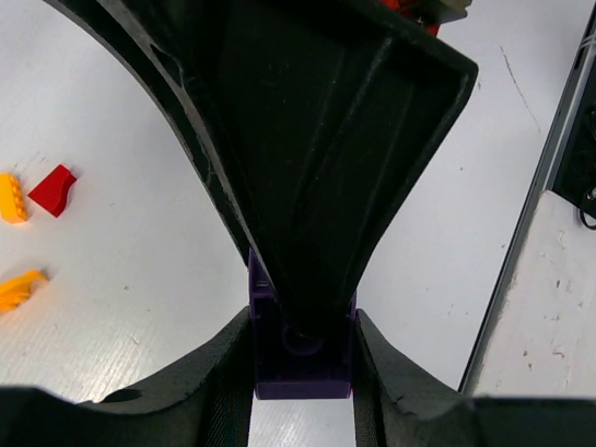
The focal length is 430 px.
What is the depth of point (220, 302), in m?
0.33
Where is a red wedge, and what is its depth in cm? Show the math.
Pixel: (54, 188)
Opposite edges: (41, 206), (71, 172)
Size in the image = sqrt((71 - 41)**2 + (206 - 172)**2) = 45 px
True size ~ 3.2 cm
Depth = focal length * true size / size in the image = 430 * 3.2 / 45 = 30.6 cm
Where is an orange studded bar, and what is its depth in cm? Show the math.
Pixel: (9, 197)
Opposite edges: (3, 173), (16, 223)
Size in the image = sqrt((16 - 3)**2 + (223 - 173)**2) = 52 px
True size ~ 3.5 cm
Depth = focal length * true size / size in the image = 430 * 3.5 / 52 = 28.9 cm
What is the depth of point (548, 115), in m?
0.45
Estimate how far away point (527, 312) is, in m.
0.40
